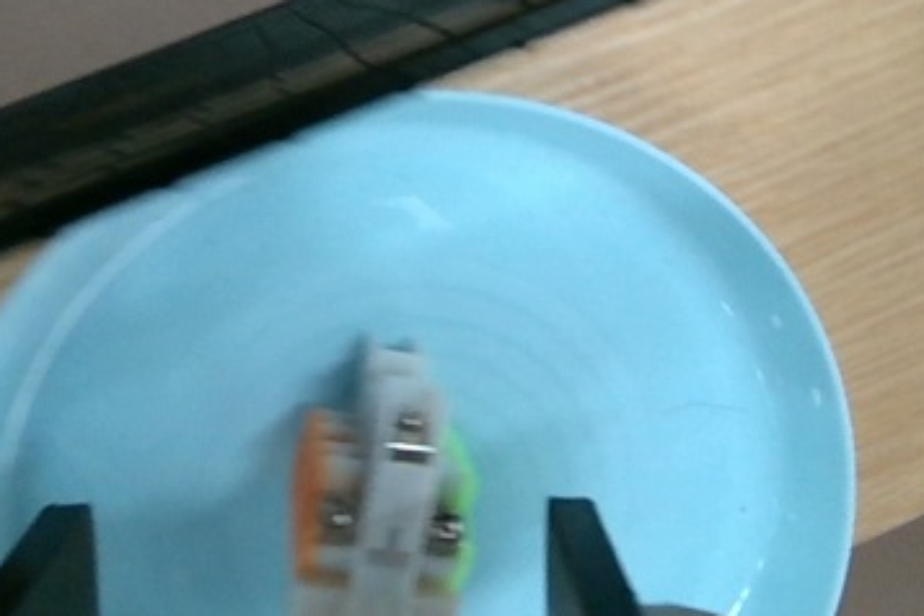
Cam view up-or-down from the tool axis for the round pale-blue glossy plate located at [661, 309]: up
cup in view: no
